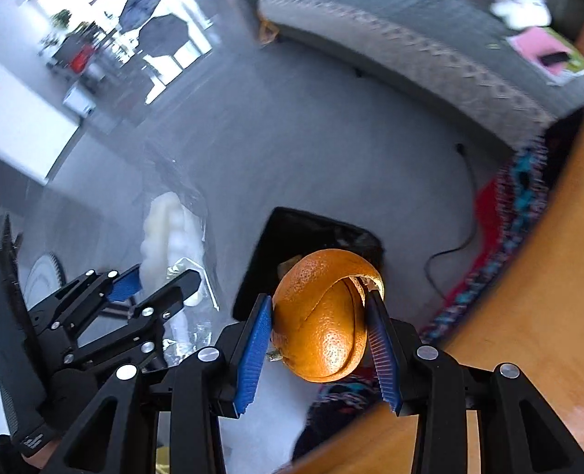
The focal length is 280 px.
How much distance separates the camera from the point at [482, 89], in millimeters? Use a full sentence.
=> The depth of the point at [482, 89] is 496 mm.
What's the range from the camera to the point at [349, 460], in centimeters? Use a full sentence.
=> The estimated depth of the point at [349, 460] from the camera is 16.0 cm.
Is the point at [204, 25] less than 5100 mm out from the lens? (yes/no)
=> yes
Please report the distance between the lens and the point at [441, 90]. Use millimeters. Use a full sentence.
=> In camera coordinates, the point at [441, 90] has a depth of 621 mm.
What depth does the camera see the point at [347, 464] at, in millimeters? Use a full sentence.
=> Relative to the camera, the point at [347, 464] sits at a depth of 159 mm.
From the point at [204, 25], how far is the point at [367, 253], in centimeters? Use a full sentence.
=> As the crow flies, the point at [204, 25] to the point at [367, 253] is 269.7 cm.
